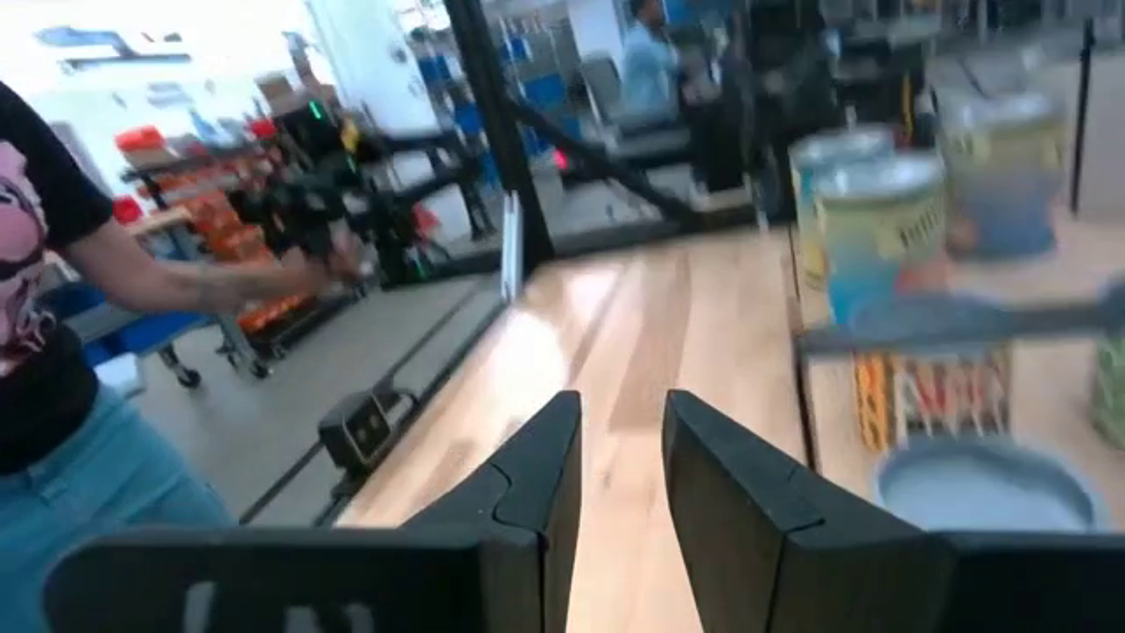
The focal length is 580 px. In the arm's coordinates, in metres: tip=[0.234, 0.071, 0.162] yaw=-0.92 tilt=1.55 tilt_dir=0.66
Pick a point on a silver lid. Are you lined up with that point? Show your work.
Silver lid: at (897, 176)
Going straight down, the gripper lands: below the image
Error right in the image ~ 0.170 m
Error up in the image ~ 0.230 m
Image right, in the arm's axes = (cos(yaw), sin(yaw)) = (cos(-0.92), sin(-0.92)) = (0.606, -0.796)
Image up, in the arm's axes = (-sin(yaw), cos(yaw)) = (0.796, 0.606)
Move = error right * image right + error up * image up = 0.170 * (0.606, -0.796) + 0.230 * (0.796, 0.606) = (0.286, 0.004) m
Target = tip + move = (0.234, 0.071) + (0.286, 0.004) = (0.520, 0.075) m
Distance to move = sqrt(0.286**2 + 0.004**2) = 0.286 m
Lined up (within 0.02 m)? 0.286 >= 0.02, so no
